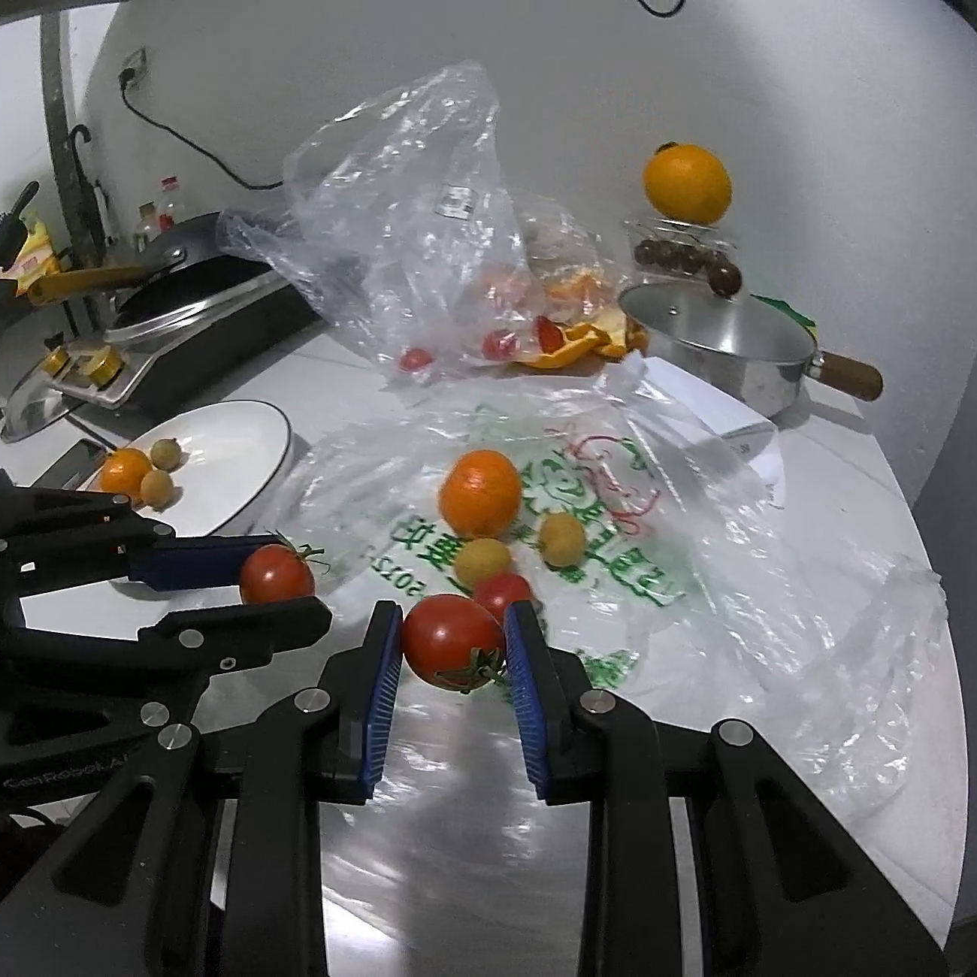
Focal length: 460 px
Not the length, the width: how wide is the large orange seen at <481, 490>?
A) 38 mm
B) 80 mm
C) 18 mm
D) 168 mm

A

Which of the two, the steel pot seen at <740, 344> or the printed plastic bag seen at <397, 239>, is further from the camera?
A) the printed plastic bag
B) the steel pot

A

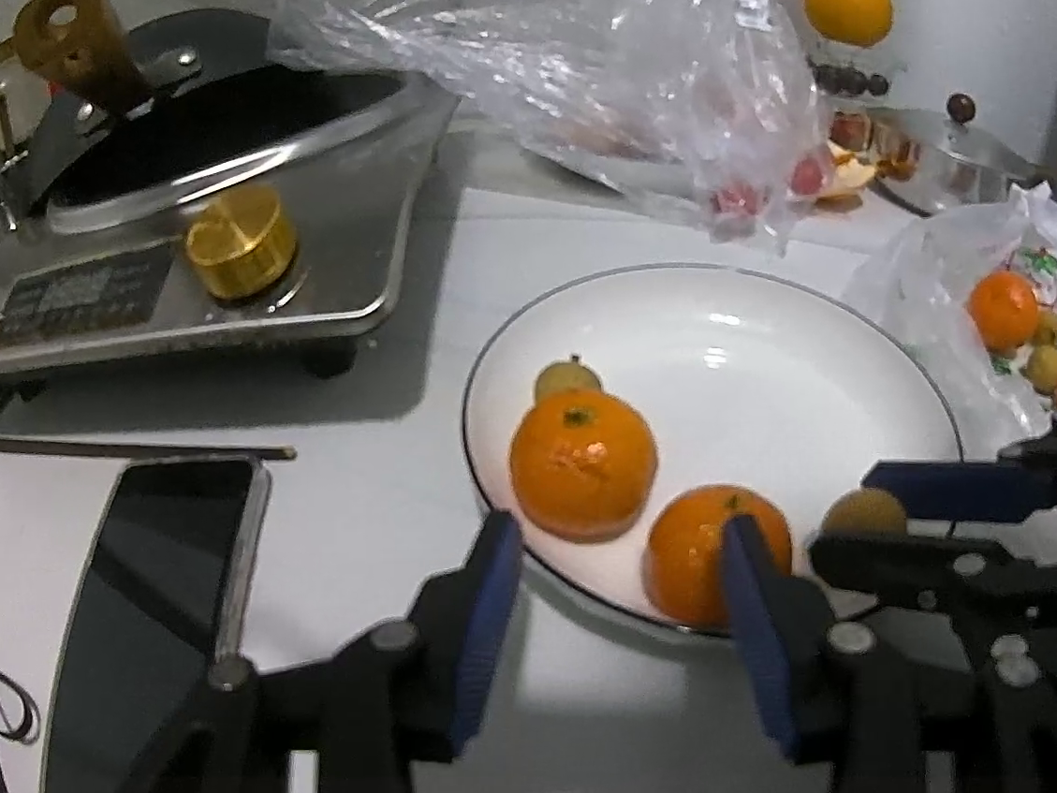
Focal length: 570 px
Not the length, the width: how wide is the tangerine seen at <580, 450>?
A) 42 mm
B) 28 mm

A

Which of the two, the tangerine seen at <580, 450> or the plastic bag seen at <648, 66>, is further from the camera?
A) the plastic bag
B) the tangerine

A

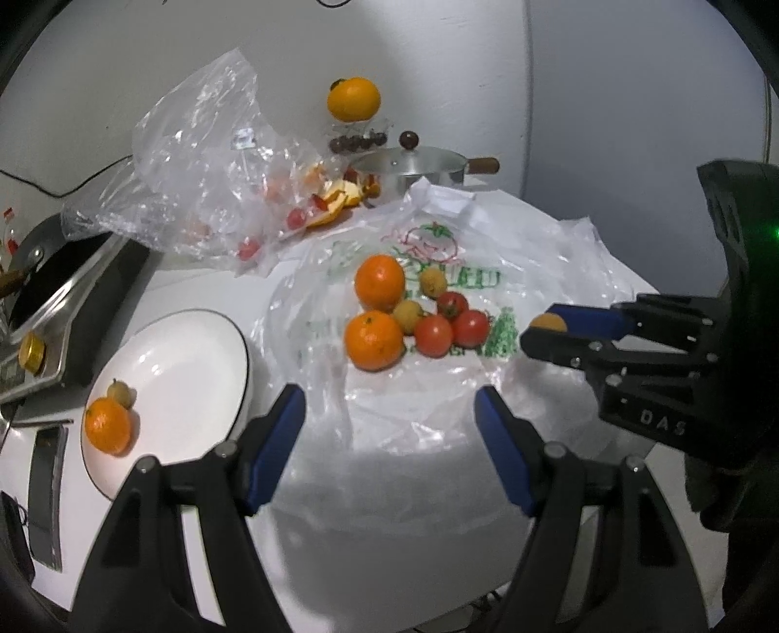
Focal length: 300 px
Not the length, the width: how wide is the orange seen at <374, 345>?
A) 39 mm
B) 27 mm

A

